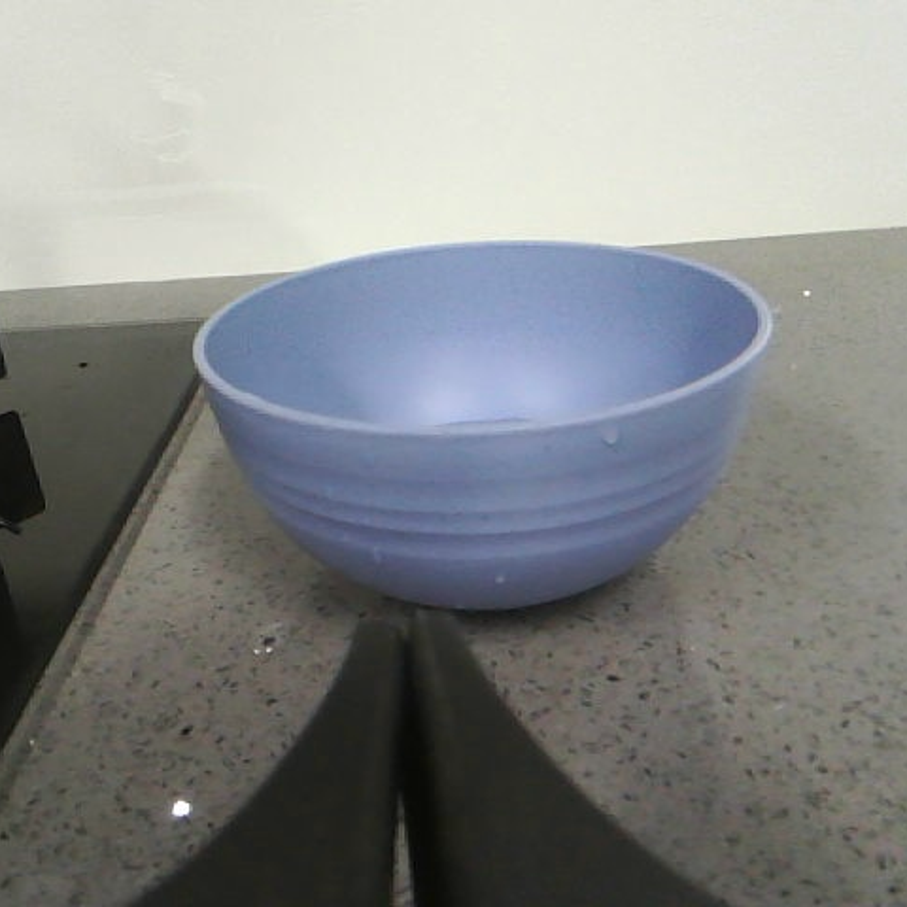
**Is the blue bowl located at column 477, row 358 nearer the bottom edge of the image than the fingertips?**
No.

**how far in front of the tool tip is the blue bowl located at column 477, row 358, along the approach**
About 221 mm.

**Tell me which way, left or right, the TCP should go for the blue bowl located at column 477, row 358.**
Right.

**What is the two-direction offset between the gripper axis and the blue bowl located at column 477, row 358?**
26 mm right; 20 mm down.

